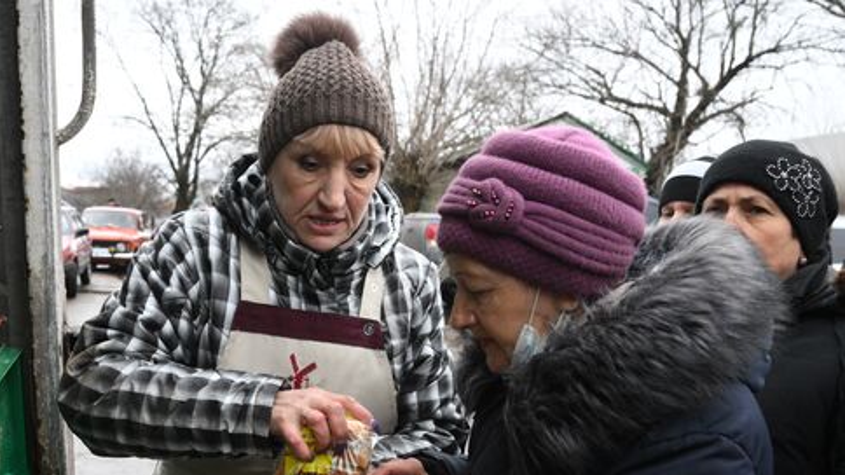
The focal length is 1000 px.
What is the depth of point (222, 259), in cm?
157.0
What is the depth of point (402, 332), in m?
1.663
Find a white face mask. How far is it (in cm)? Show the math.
Position in the image: (531, 336)
Edge pixels: (515, 365), (540, 289)
Apparent size = √((540 - 515)² + (365 - 289)²) = 80 px
Real size ≈ 10.9 cm
Distance = focal length · real size / apparent size = 1000 · 10.9 / 80 = 136.2 cm
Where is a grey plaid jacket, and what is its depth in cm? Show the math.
Position in the image: (194, 313)
Edge pixels: (68, 362), (439, 302)
Apparent size = √((439 - 68)² + (362 - 302)²) = 376 px
Real size ≈ 57.8 cm
Distance = focal length · real size / apparent size = 1000 · 57.8 / 376 = 153.7 cm
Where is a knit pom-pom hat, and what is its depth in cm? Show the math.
Position in the image: (322, 86)
Edge pixels: (266, 172), (337, 18)
Apparent size = √((337 - 266)² + (172 - 18)²) = 170 px
Real size ≈ 26.6 cm
Distance = focal length · real size / apparent size = 1000 · 26.6 / 170 = 156.5 cm
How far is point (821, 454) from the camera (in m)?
1.700
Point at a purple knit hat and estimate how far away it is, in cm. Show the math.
Position in the image: (547, 210)
Edge pixels: (446, 191), (643, 229)
Apparent size = √((643 - 446)² + (229 - 191)²) = 201 px
Real size ≈ 26.7 cm
Distance = focal length · real size / apparent size = 1000 · 26.7 / 201 = 132.8 cm
